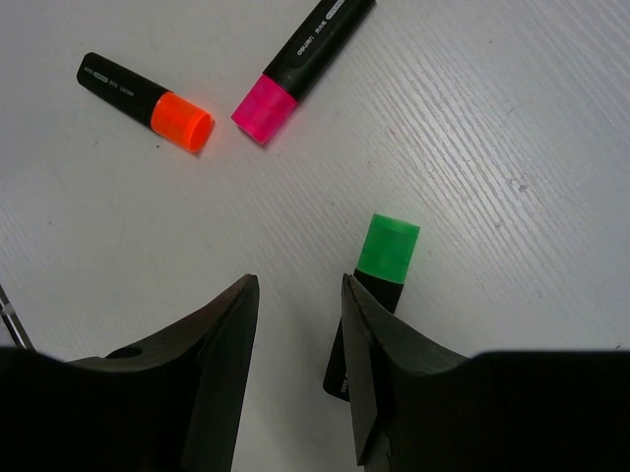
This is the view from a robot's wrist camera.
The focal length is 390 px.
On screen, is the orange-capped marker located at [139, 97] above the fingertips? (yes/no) yes
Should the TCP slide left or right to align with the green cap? right
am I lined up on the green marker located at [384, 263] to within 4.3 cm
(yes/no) no
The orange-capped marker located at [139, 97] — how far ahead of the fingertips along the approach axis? 14.1 cm
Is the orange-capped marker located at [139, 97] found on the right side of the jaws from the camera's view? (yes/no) no
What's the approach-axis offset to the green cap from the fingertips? 5.0 cm
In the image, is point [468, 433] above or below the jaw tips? below
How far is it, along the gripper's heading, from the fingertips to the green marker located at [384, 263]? 4.0 cm
